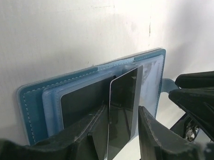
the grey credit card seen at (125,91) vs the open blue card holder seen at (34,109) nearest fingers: grey credit card
